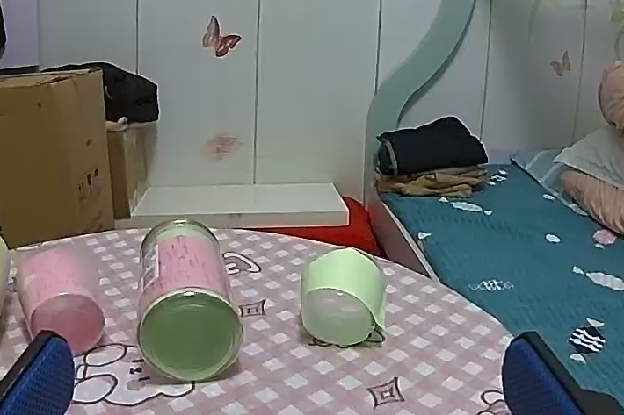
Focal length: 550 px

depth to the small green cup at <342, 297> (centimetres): 36.0
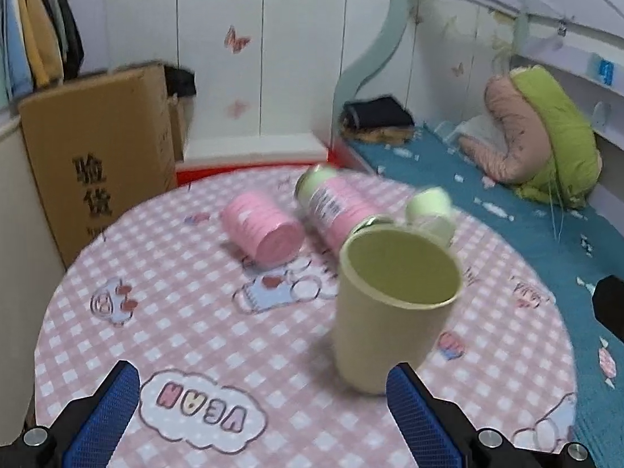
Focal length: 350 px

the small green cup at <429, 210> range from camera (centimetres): 35.7
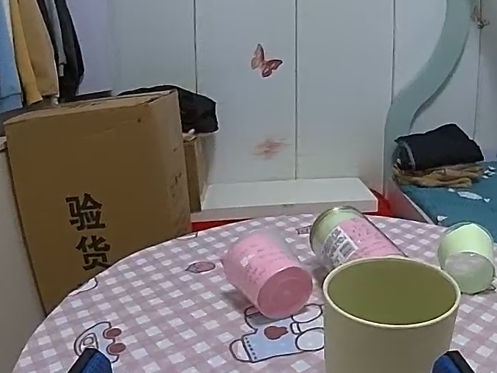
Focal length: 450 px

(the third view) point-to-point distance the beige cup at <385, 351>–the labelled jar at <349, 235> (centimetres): 20.0
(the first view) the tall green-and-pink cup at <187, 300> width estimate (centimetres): 5.9
